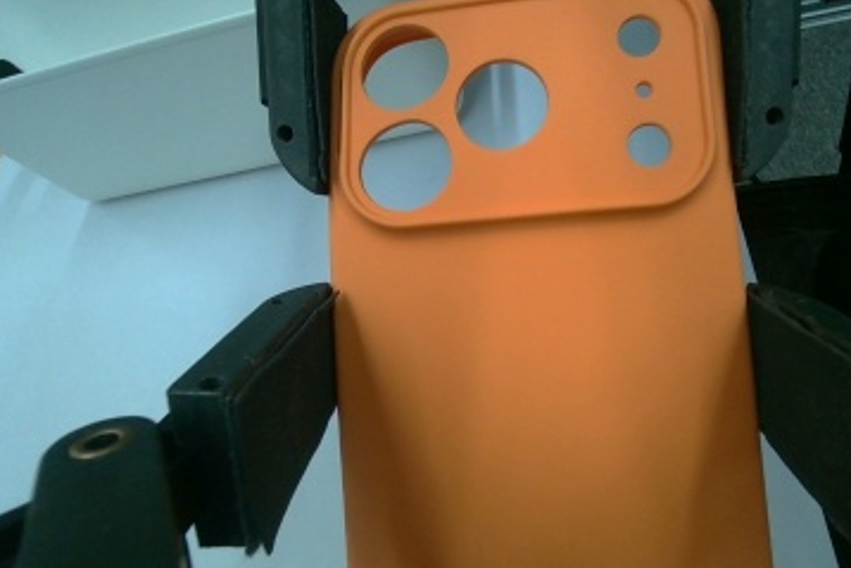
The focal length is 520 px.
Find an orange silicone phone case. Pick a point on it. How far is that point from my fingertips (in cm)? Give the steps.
Where the fingertips would meet: pixel (524, 317), depth ≈ 11.4 cm
Orange silicone phone case: pixel (552, 443), depth ≈ 9.7 cm
Ahead = object depth − fingertip depth = 9.7 − 11.4 = -1.7 cm
Right of the fingertips ≈ 0.4 cm
Down from the fingertips ≈ 2.3 cm
Distance = √(ahead² + right² + down²) = √((-1.7)² + 0.4² + 2.3²) = 2.9 cm
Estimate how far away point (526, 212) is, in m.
0.095
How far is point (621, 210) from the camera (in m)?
0.095
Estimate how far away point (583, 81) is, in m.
0.097
